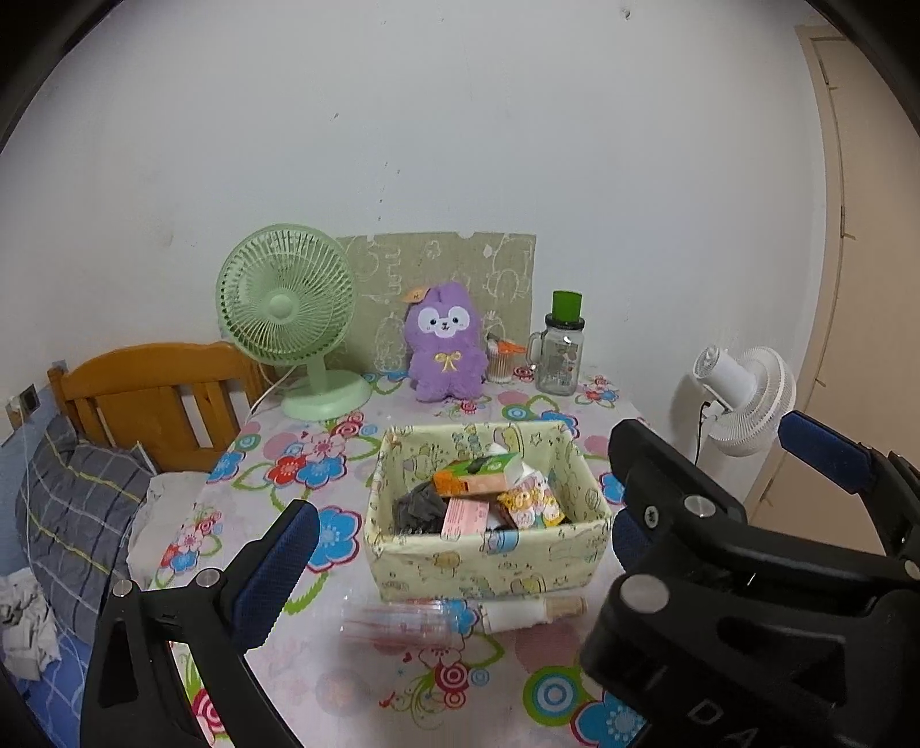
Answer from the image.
**Question:** depth from camera for the purple plush toy @ column 448, row 362
**Answer:** Roughly 23.3 inches

**Question:** From this vantage point, how far off is the green lid @ column 567, row 302?
**Answer:** Roughly 22.2 inches

**Question:** checking depth order, the green desk fan @ column 286, row 284 or the pale green cartoon-print fabric bin @ column 493, row 562 nearer the camera?
**Answer:** The pale green cartoon-print fabric bin

